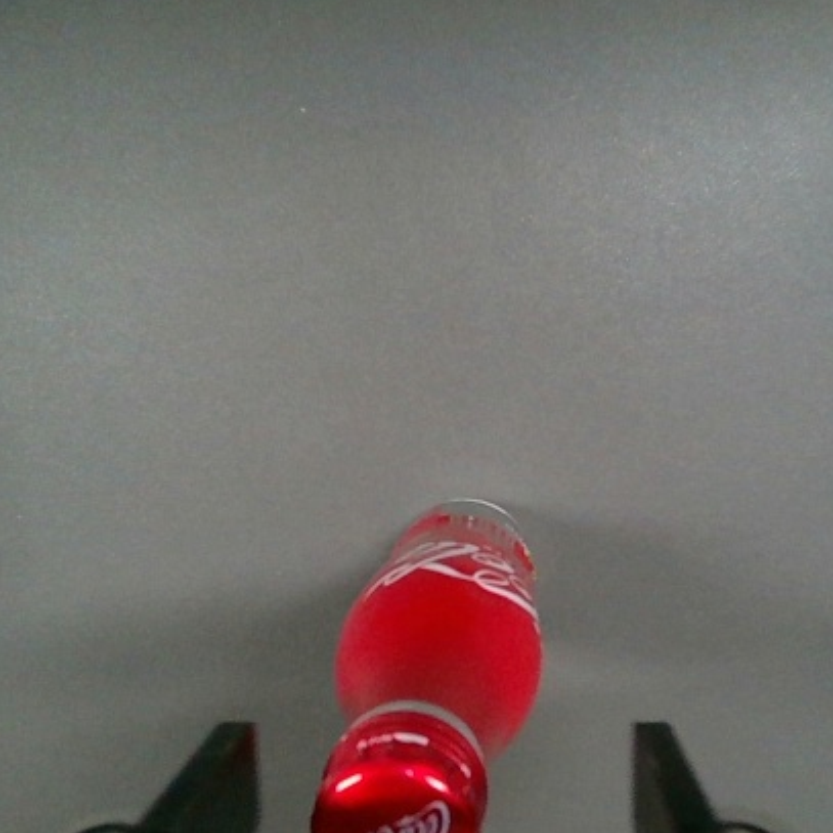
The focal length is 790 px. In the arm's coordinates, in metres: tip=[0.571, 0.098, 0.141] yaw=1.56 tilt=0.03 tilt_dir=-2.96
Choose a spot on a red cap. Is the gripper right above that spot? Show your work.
Red cap: at (404, 788)
Going straight down, the gripper lands at: (434, 748)
Error right in the picture ≈ -0.001 m
Error up in the picture ≈ 0.009 m (measured parallel to the ground, though from here the point appears below the landing spot)
Picture right, in the arm's axes = (cos(yaw), sin(yaw)) = (cos(1.56), sin(1.56)) = (0.011, 1.000)
Picture up, in the arm's axes = (-sin(yaw), cos(yaw)) = (-1.000, 0.011)
Move = error right · picture right + error up · picture up = -0.001 · (0.011, 1.000) + 0.009 · (-1.000, 0.011) = (-0.009, -0.001) m
Goal = tip + move = (0.571, 0.098) + (-0.009, -0.001) = (0.562, 0.097) m
Length of the move = √((-0.009)² + (-0.001)²) = 0.009 m
Lined up (within 0.02 m)? 0.009 < 0.02, so yes
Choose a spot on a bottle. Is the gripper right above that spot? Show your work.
Bottle: at (441, 649)
Going straight down, the gripper lands at: (434, 748)
Error right in the picture ≈ 0.001 m
Error up in the picture ≈ 0.016 m
Picture right, in the arm's axes = (cos(yaw), sin(yaw)) = (cos(1.56), sin(1.56)) = (0.011, 1.000)
Picture up, in the arm's axes = (-sin(yaw), cos(yaw)) = (-1.000, 0.011)
Move = error right · picture right + error up · picture up = 0.001 · (0.011, 1.000) + 0.016 · (-1.000, 0.011) = (-0.016, 0.001) m
Goal = tip + move = (0.571, 0.098) + (-0.016, 0.001) = (0.555, 0.099) m
Length of the move = √((-0.016)² + 0.001²) = 0.016 m
Lined up (within 0.02 m)? 0.016 < 0.02, so yes
